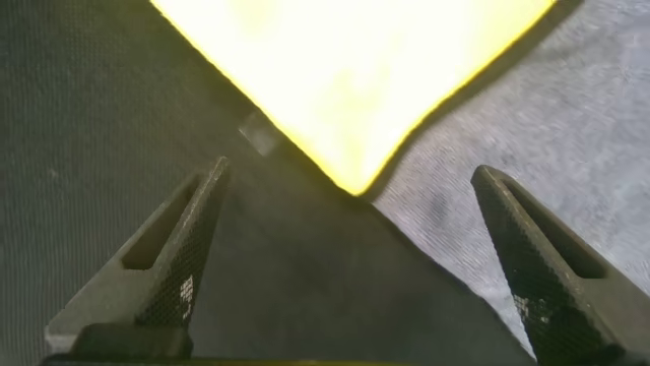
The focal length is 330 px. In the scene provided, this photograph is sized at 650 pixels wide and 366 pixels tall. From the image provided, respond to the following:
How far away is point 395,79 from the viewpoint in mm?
147

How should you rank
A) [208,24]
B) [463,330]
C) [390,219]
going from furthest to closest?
[463,330] > [390,219] > [208,24]

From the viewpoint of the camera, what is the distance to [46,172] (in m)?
0.147

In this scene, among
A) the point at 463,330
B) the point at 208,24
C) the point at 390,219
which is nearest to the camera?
the point at 208,24

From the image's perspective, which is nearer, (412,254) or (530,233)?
(530,233)

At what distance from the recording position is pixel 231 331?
17.9 cm

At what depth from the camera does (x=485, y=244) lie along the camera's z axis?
0.589 ft

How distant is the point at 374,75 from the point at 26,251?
17.9 centimetres

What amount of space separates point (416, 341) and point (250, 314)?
10.3 cm

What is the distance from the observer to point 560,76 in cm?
17.0

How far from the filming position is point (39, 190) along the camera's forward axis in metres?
0.148

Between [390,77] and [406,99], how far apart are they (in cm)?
1.2

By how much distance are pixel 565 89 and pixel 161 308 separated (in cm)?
20.7

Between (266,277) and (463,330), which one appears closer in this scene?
(266,277)

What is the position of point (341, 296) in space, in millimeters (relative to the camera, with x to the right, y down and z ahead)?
(11, 62, 186)

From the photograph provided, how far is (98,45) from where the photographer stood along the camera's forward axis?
0.460 ft

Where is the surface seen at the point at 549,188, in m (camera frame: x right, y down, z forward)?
(0.127, 0.001, 0.182)

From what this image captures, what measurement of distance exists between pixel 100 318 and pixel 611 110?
0.800 ft

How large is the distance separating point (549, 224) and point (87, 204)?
0.602 ft

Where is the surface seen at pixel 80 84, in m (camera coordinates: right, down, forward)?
(-0.105, -0.044, 0.142)

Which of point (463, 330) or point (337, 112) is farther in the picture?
point (463, 330)

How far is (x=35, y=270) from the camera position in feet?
0.506

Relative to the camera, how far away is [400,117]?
0.498ft
